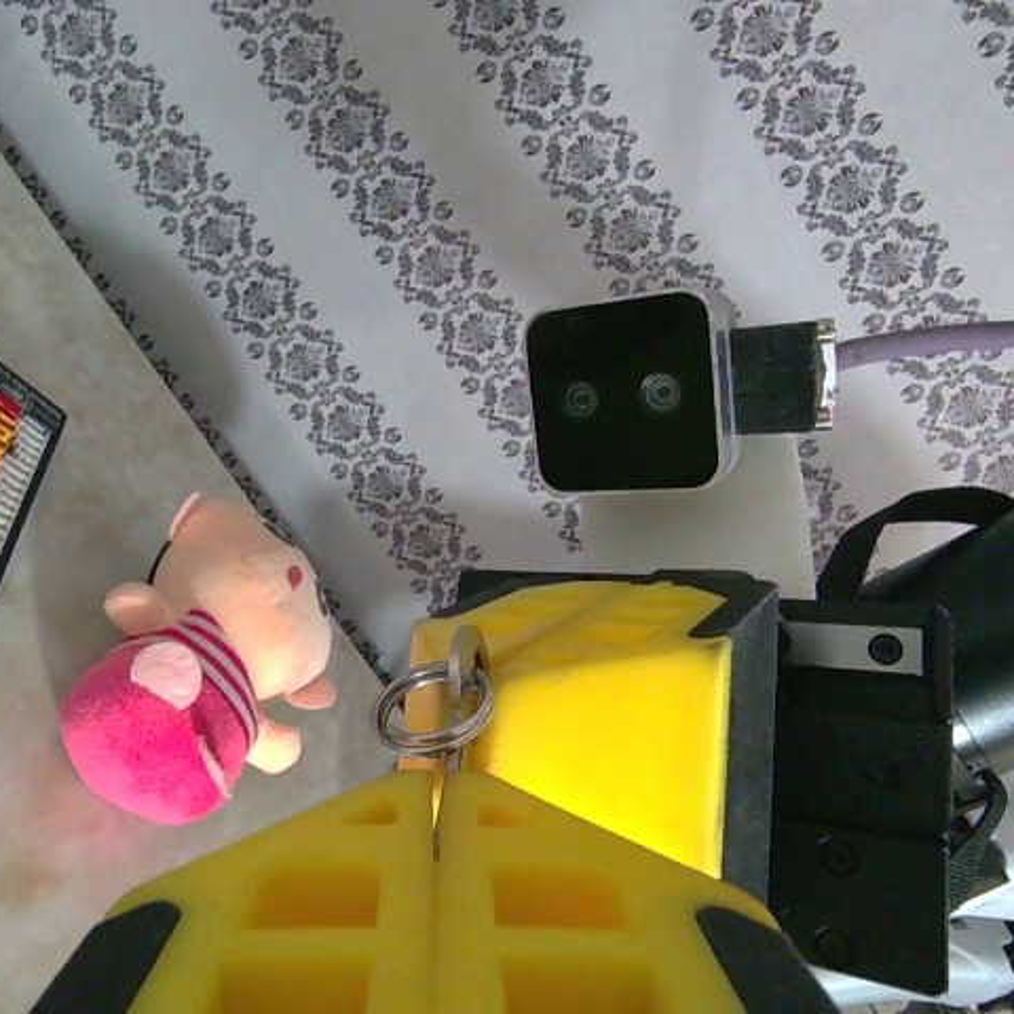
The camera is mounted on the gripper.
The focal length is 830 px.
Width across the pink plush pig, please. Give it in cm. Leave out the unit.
15.7

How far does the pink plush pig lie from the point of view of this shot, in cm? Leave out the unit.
41.3

